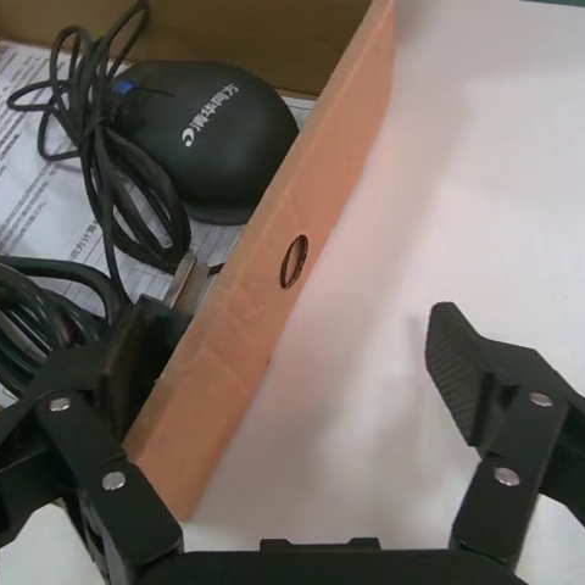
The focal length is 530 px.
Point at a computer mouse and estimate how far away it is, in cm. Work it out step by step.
Location: (207, 118)
Edges: (162, 165), (260, 79)
Span in pixels = √((260 − 162)² + (165 − 79)²) = 130 px
True span ≈ 4.9 cm
Distance from the camera = focal length × true span ÷ span in pixels = 530 × 4.9 ÷ 130 = 20.0 cm
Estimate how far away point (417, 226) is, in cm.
20.4
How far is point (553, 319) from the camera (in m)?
0.181
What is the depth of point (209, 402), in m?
0.159
